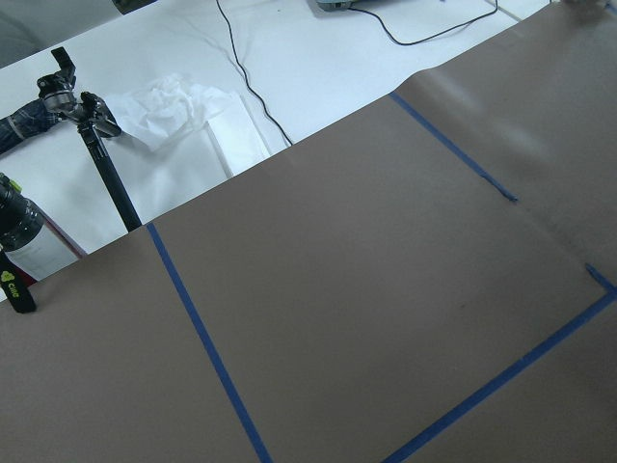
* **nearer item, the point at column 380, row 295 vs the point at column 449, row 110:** The point at column 380, row 295.
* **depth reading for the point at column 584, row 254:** 0.510 m.
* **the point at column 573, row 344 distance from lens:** 0.459 m.
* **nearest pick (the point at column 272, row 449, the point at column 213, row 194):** The point at column 272, row 449.
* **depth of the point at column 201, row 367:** 0.488 m.
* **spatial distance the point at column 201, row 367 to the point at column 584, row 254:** 0.448 m.
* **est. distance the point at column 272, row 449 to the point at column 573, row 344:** 0.323 m.
